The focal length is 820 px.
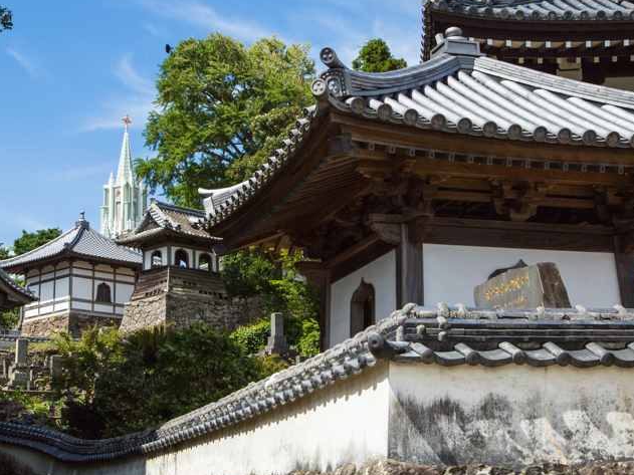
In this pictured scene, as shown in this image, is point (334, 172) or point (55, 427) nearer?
point (334, 172)

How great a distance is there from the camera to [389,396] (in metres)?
4.68

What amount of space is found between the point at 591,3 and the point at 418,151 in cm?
773

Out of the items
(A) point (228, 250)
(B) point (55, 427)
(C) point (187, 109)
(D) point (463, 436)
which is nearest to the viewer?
(D) point (463, 436)

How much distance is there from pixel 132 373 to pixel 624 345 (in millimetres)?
11441

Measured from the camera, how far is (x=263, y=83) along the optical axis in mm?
34508

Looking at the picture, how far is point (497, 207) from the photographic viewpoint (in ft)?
28.0

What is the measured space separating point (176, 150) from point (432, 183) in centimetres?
2665

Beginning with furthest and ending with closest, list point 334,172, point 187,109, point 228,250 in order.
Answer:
1. point 187,109
2. point 228,250
3. point 334,172

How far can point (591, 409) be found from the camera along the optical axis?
4.83 m

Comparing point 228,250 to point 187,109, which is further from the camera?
point 187,109

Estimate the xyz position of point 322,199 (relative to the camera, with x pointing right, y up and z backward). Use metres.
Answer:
(0.05, 0.42, -9.08)

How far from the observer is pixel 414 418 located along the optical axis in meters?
4.67

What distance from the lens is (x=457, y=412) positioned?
473 centimetres

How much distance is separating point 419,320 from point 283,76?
99.4 ft

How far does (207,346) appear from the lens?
14.8 m

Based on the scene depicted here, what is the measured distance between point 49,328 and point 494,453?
3629cm

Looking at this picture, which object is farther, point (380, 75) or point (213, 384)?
point (213, 384)

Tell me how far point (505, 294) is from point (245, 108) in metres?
27.7

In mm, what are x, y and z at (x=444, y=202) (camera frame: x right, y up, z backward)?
(1318, 364, -8583)

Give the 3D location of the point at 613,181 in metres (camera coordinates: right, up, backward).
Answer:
(3.00, 0.57, -8.46)

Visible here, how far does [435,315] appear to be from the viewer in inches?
195

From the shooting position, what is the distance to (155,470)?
877 centimetres
